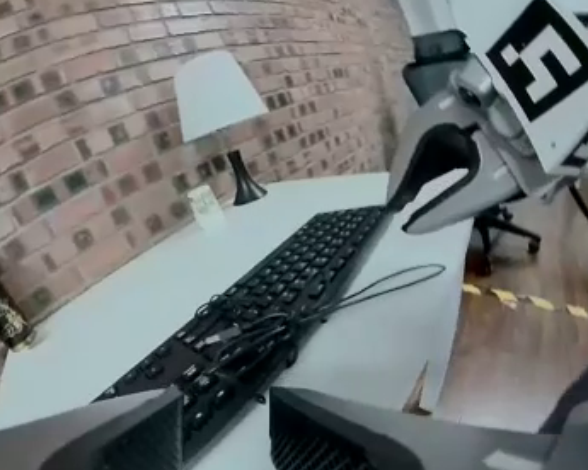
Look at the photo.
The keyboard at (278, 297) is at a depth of 9 inches.
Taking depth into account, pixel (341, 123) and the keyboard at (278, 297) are 47 inches apart.
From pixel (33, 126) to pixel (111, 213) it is 11 inches.
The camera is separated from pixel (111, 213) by 20 inches.
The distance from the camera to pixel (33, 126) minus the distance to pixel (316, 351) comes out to 6 inches.
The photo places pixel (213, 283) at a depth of 13 inches.
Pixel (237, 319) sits 9 inches from the camera.
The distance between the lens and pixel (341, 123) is 49 inches.
